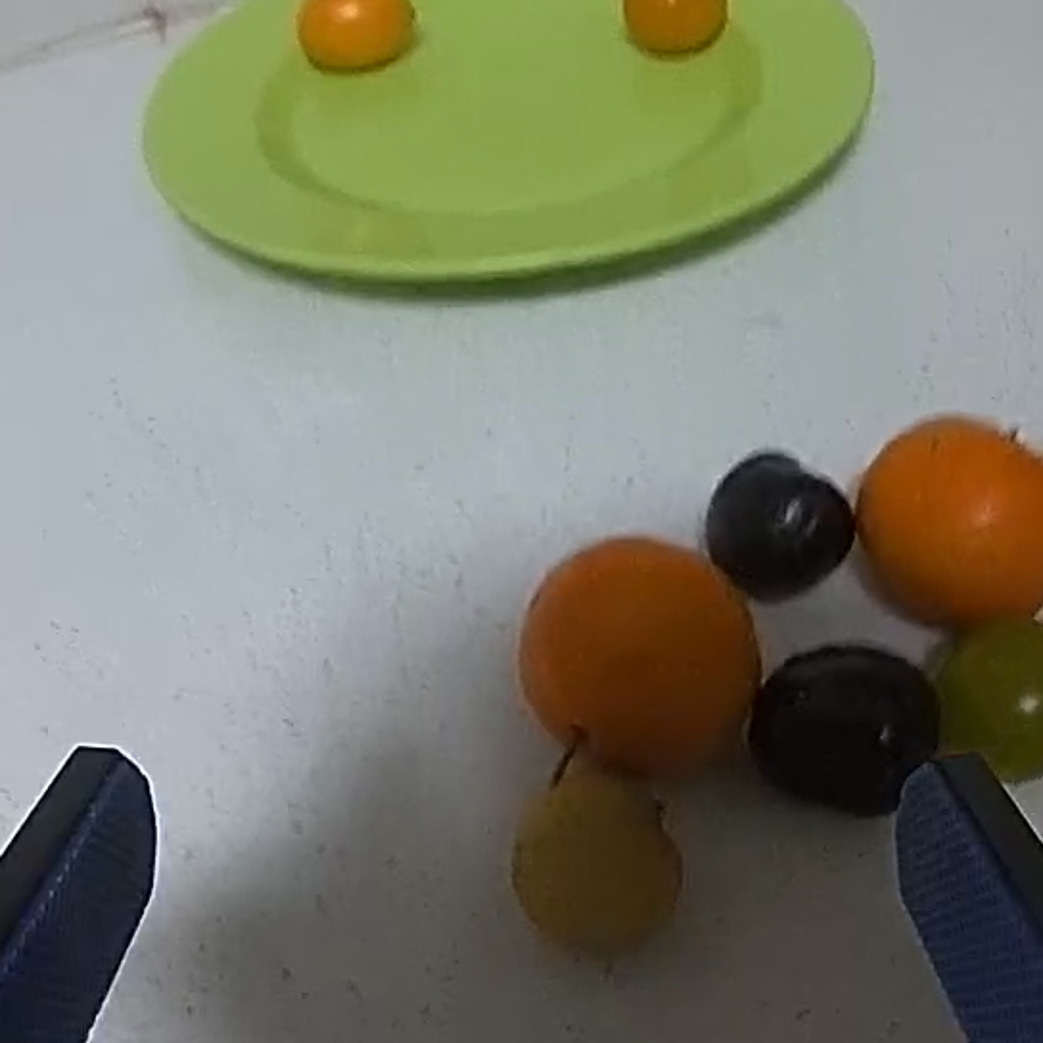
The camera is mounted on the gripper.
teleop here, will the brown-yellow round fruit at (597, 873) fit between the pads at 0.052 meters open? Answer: Yes
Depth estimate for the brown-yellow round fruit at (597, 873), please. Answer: Approx. 16.3 centimeters
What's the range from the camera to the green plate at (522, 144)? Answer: Approx. 32.7 centimeters
